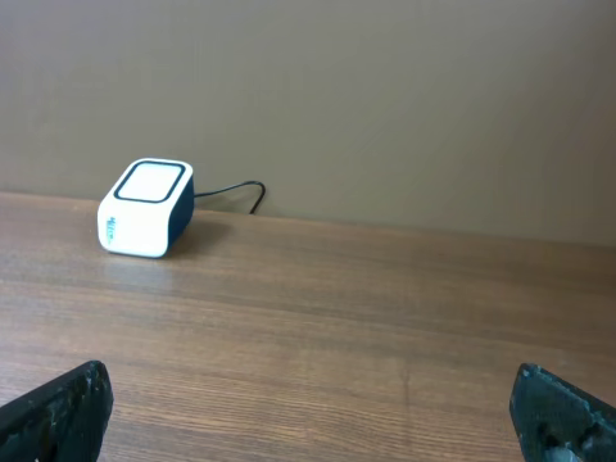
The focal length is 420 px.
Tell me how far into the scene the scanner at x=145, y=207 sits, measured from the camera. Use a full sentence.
The camera sees the scanner at x=145, y=207 at a depth of 0.496 metres.
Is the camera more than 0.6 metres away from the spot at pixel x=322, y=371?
No.
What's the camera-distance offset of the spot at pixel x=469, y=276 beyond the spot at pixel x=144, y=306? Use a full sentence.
Taking the spot at pixel x=144, y=306 as the reference, the spot at pixel x=469, y=276 is farther away by 0.098 metres.
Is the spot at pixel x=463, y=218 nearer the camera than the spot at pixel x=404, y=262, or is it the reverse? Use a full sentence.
Between the spot at pixel x=463, y=218 and the spot at pixel x=404, y=262, the lens is nearest to the spot at pixel x=404, y=262.
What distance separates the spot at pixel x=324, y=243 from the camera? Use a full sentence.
From the lens, the spot at pixel x=324, y=243 is about 0.580 metres away.
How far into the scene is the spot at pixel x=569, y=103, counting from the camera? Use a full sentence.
The range from the camera to the spot at pixel x=569, y=103 is 0.556 metres.
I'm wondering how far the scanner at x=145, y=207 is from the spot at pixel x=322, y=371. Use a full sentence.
The distance of the spot at pixel x=322, y=371 from the scanner at x=145, y=207 is about 0.288 metres.
